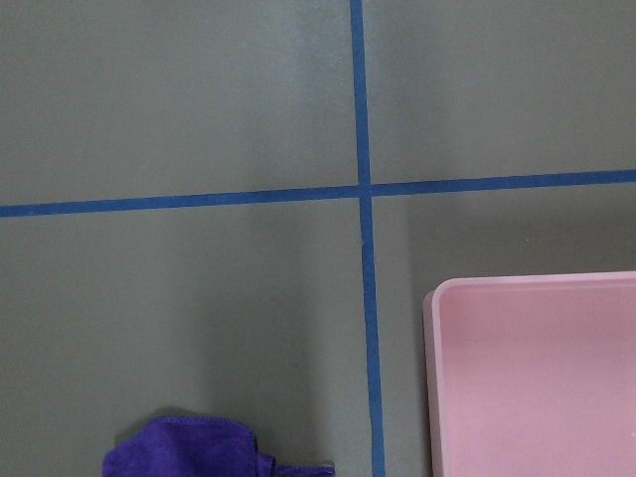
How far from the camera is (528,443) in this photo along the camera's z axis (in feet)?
1.139

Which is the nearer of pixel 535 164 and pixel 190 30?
pixel 535 164

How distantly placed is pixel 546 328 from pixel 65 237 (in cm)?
40.3

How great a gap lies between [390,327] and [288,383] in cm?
9.3

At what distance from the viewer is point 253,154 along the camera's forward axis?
0.389 metres

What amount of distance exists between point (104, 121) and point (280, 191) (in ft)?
0.554

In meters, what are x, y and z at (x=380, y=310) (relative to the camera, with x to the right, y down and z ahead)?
(0.049, 0.059, 0.370)

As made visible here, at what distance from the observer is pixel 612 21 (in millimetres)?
375

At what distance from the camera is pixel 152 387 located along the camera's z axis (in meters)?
0.379

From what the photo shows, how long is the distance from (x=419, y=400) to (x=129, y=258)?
26.5 cm

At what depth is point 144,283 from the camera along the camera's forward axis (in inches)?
15.24

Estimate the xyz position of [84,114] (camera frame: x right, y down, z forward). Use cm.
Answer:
(-20.7, -10.8, 40.5)

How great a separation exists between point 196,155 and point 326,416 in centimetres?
24.2

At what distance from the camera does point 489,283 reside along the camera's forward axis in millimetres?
261

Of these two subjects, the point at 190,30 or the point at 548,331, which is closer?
the point at 548,331

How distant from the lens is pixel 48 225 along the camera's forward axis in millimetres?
399

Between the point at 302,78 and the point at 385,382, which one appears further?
the point at 302,78

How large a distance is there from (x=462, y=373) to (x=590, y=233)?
5.89 inches

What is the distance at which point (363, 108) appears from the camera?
385mm

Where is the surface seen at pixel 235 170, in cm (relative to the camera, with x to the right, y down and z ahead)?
(-7.1, -5.6, 38.9)

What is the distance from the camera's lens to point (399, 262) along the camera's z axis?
0.372 m
